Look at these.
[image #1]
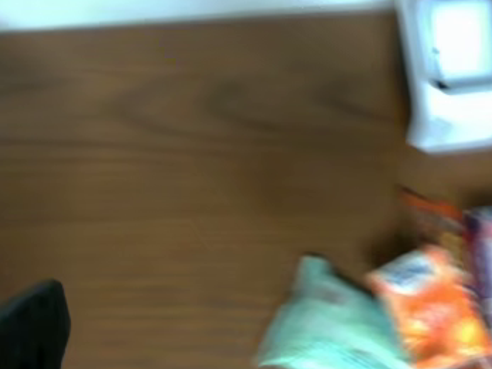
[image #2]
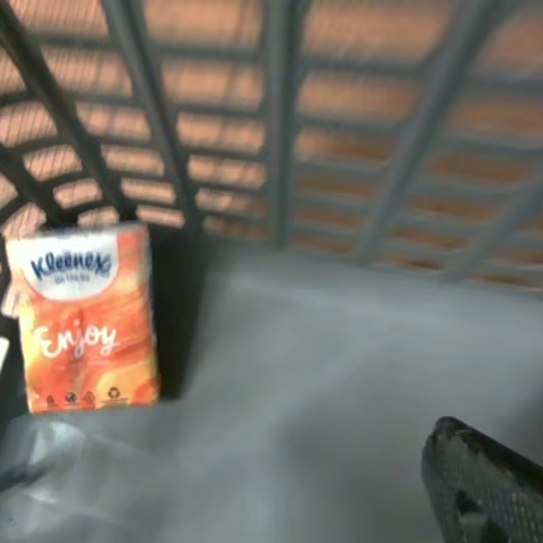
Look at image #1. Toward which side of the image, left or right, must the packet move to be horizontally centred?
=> left
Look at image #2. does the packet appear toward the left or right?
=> left
